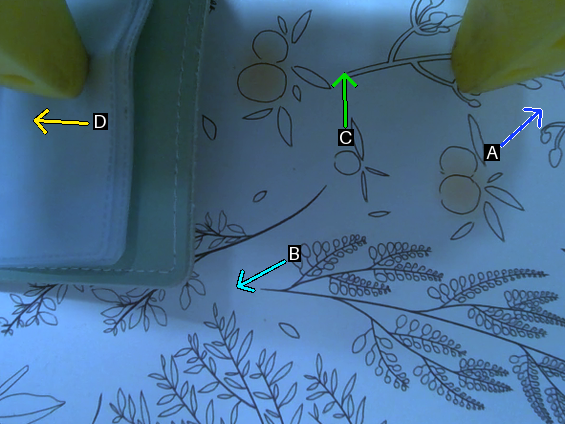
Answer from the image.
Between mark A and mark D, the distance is thirteen centimetres.
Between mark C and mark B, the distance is six centimetres.
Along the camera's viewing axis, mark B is nine centimetres out.
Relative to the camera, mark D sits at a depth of nine centimetres.
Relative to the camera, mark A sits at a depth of ten centimetres.
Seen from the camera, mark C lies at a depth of ten centimetres.
